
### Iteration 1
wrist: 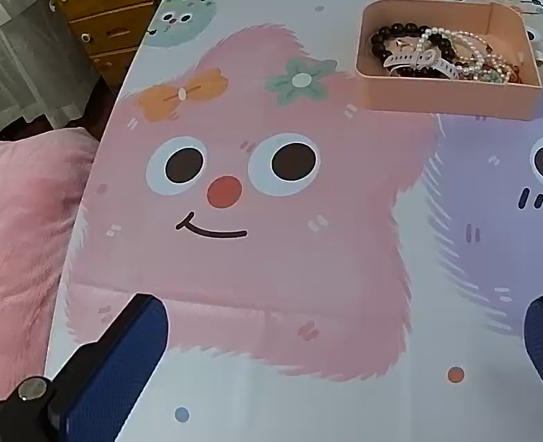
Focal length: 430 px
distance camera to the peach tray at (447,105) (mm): 368
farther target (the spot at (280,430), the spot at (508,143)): spot at (508,143)
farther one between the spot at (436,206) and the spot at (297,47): spot at (297,47)
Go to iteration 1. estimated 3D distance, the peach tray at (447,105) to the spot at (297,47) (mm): 192
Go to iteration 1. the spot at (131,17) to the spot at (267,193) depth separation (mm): 726

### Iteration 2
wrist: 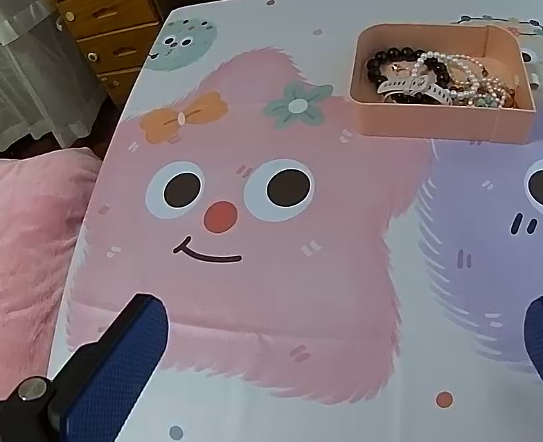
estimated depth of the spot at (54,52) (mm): 1208
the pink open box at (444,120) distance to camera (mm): 362
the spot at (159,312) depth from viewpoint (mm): 113

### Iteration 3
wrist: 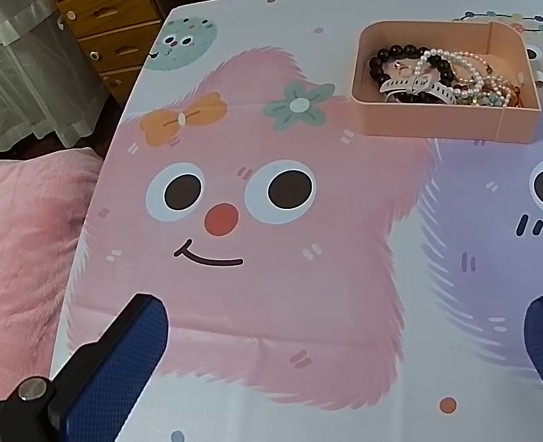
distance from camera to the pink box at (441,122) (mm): 360
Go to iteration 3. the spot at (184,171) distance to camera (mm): 442
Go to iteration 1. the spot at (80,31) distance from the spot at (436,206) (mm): 1259
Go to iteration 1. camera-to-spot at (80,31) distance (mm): 1165
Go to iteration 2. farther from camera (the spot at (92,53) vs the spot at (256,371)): spot at (92,53)
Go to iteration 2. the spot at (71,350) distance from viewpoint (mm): 378
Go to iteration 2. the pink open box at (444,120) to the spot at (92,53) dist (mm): 1214
